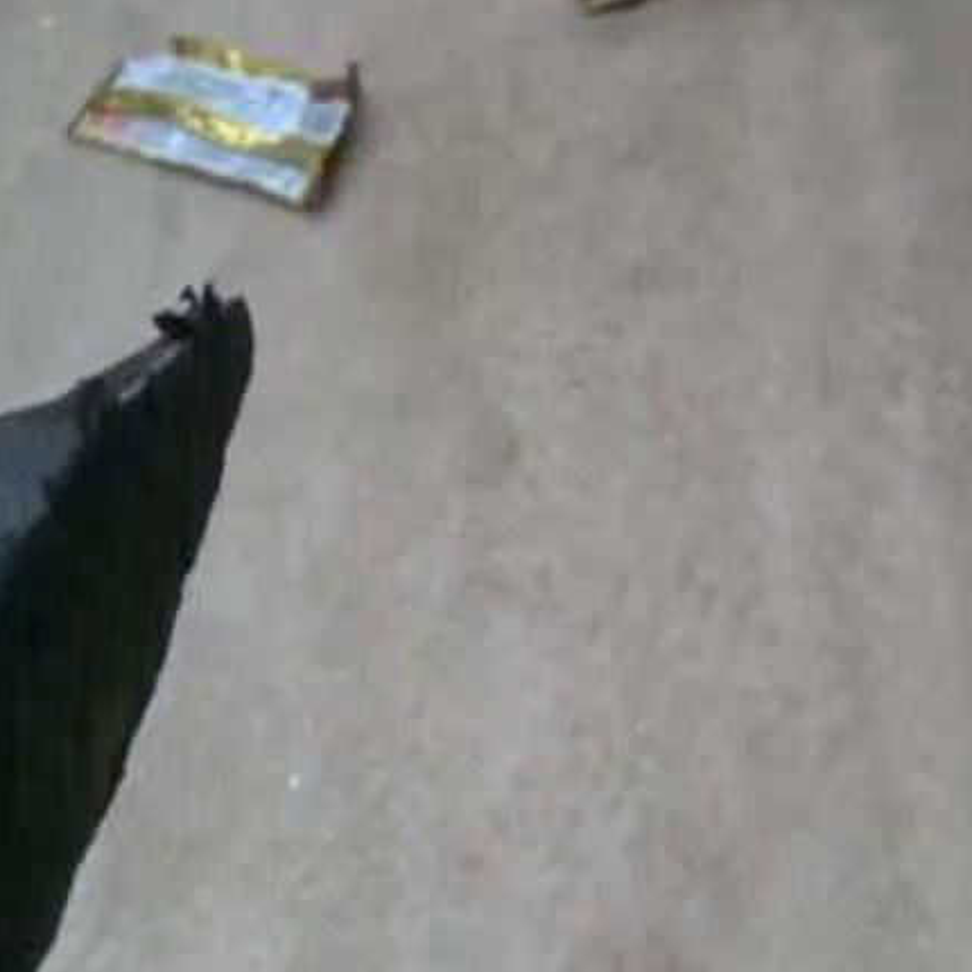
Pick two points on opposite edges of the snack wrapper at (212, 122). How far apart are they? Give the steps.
True size ≈ 7.5 cm
Opposite edges: (196, 176), (236, 48)
Size in pixels = √((236 − 196)² + (176 − 48)²) = 134 px
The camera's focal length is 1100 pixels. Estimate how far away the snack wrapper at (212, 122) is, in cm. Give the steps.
Depth = focal length × true size ÷ size in pixels = 1100 × 7.5 ÷ 134 = 61.6 cm
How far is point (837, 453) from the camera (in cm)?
43.9
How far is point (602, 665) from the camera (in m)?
0.411
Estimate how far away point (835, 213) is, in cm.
50.7
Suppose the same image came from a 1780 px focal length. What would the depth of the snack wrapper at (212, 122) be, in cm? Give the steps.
Depth = focal length × true size ÷ size in pixels = 1780 × 7.5 ÷ 134 = 99.6 cm
